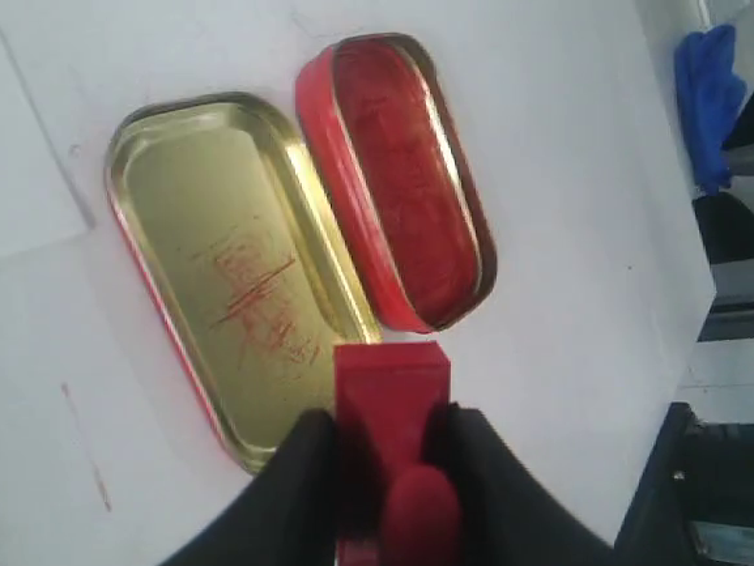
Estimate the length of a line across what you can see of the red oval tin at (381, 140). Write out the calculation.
True size: about 13.4 cm
Opposite edges: (347, 39), (446, 326)
Apparent size = sqrt((446 - 347)^2 + (326 - 39)^2) = 304 px
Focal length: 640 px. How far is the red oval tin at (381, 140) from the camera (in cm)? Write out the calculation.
Depth = focal length * true size / apparent size = 640 * 13.4 / 304 = 28.2 cm
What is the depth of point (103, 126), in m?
0.207
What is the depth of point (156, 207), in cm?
21.5
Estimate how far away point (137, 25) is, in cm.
22.3
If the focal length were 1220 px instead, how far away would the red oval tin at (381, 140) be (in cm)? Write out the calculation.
Depth = focal length * true size / apparent size = 1220 * 13.4 / 304 = 53.8 cm
